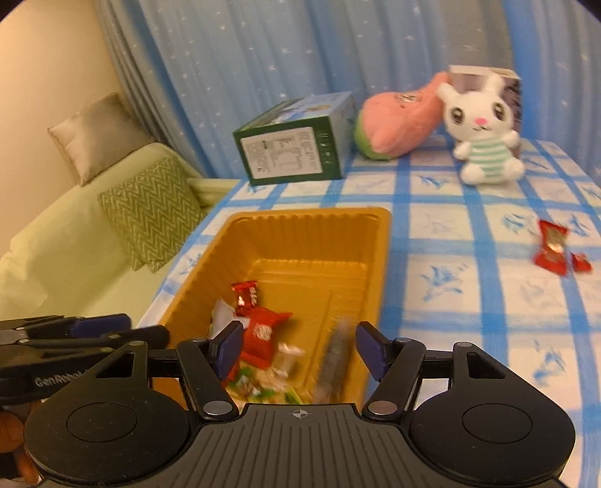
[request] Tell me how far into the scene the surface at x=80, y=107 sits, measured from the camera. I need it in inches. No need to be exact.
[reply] 39 in
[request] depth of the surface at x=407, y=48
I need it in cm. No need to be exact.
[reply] 56 cm
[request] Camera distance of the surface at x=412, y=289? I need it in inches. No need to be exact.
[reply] 12 in
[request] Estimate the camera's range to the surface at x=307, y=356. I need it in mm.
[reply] 271 mm
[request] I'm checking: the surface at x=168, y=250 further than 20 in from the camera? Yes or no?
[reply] Yes
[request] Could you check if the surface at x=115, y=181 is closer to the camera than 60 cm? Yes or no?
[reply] No
